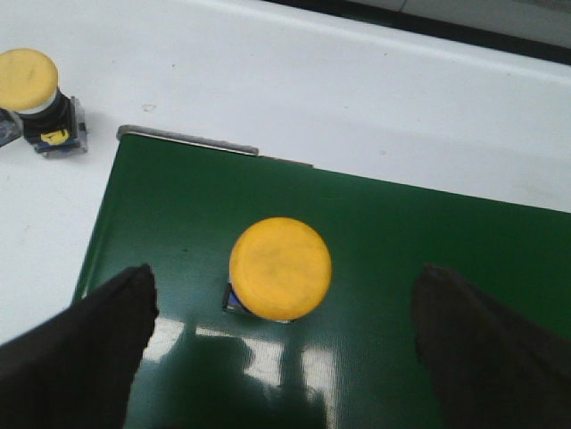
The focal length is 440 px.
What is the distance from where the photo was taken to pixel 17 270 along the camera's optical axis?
280mm

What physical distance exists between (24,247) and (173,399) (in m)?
0.152

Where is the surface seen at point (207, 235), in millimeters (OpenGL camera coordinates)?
(-42, -22, -233)

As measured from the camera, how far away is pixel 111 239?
0.226m

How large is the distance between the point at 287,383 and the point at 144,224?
0.357 ft

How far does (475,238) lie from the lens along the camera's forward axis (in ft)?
0.826

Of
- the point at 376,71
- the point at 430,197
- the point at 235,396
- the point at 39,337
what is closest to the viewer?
the point at 39,337

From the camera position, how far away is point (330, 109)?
34.3cm

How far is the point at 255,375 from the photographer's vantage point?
215mm

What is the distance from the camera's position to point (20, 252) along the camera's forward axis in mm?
283

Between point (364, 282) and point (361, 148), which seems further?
point (361, 148)

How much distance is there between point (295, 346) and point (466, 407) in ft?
0.460

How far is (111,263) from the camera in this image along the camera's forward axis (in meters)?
0.223

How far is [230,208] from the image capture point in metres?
0.240

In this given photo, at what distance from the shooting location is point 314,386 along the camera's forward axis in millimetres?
217

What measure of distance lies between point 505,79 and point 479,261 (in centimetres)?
19.8

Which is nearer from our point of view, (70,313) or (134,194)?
(70,313)

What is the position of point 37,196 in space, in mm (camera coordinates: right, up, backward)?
(-166, -1, -295)

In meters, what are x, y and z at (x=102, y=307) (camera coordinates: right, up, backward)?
(-0.037, -0.023, -0.088)

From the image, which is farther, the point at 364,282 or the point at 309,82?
the point at 309,82

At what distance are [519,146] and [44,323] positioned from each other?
0.363 m

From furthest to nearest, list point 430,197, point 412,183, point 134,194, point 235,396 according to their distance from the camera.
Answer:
point 412,183 → point 430,197 → point 134,194 → point 235,396

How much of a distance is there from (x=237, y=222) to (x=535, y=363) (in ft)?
0.590
